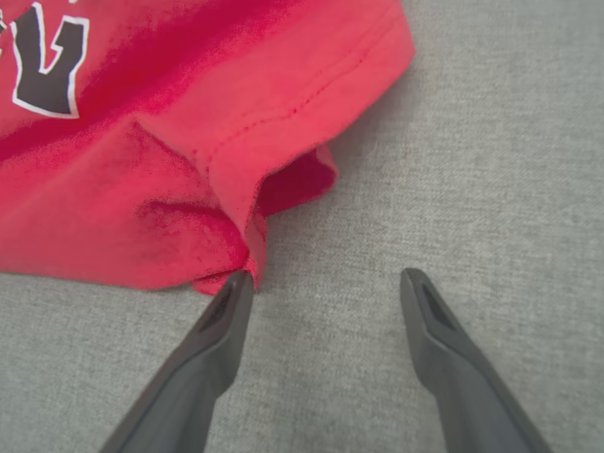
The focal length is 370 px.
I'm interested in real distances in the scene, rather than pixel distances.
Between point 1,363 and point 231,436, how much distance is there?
106mm

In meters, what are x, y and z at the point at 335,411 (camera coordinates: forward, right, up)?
(0.092, 0.008, -0.048)

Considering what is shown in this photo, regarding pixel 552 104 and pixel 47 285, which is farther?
pixel 47 285

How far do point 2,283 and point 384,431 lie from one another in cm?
16.9

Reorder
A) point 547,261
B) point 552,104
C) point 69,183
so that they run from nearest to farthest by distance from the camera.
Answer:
point 547,261, point 552,104, point 69,183

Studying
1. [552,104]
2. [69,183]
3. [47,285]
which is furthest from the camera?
[47,285]

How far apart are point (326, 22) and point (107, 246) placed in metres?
0.106

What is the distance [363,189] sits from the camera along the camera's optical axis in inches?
4.61

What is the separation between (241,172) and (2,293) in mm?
135

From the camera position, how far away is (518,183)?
101 millimetres

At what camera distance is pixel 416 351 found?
8.2cm

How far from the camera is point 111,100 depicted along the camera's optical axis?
0.154m

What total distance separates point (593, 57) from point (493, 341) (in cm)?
9.9

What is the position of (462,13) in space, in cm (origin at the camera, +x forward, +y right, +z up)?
(14.0, 6.1, 8.1)

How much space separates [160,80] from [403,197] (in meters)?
0.107

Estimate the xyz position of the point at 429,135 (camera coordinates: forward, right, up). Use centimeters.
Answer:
(11.9, 4.1, 3.0)

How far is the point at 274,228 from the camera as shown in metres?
0.122

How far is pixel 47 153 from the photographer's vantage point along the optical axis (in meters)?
0.165

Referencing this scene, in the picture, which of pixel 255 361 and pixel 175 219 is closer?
pixel 255 361

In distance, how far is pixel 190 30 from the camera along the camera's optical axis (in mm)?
139

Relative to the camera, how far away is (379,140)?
4.88 inches

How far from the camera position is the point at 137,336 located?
12.7 cm

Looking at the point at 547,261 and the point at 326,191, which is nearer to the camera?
the point at 547,261
